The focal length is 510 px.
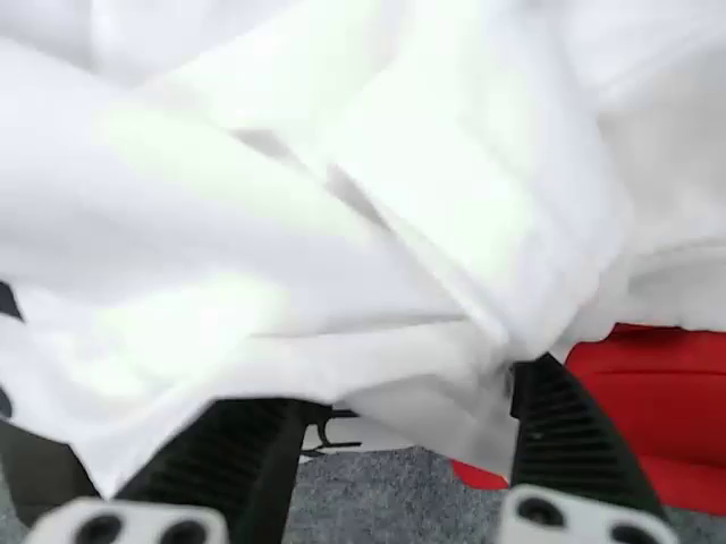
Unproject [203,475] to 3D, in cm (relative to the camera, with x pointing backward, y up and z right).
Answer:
(-8.6, -3.5, -2.4)

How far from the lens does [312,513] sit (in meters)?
0.187

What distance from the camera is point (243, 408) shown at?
10.1cm

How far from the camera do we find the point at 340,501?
0.187m

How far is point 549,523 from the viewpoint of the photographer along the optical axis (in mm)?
73

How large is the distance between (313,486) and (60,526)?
0.124m

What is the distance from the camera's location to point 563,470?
0.278 ft

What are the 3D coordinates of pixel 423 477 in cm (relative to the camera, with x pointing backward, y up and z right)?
(-18.8, -7.6, 2.6)

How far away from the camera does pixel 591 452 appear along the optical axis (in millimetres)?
88

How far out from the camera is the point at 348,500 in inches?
7.37

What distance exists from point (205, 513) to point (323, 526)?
130 millimetres

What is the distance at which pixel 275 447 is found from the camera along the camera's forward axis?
95mm

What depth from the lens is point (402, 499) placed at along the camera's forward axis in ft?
0.626

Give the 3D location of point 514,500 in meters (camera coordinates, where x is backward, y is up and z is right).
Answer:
(-0.075, -0.034, 0.023)
